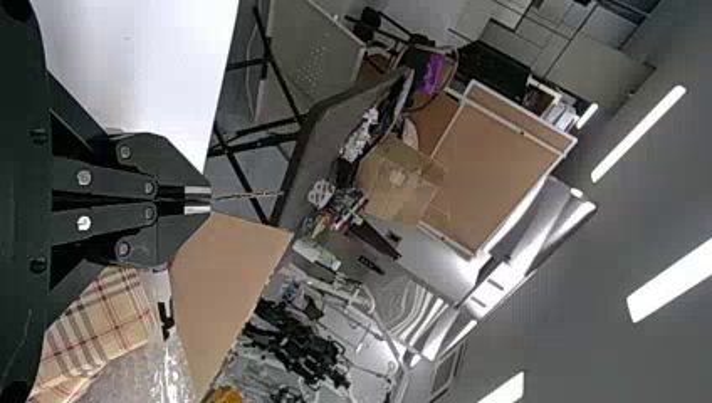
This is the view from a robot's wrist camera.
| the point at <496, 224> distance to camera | 322 centimetres. |
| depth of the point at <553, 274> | 393 centimetres. |
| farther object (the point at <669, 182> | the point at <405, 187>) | The point at <669, 182>. |
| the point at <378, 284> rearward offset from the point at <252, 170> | 213 centimetres. |
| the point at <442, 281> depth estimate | 555 centimetres. |
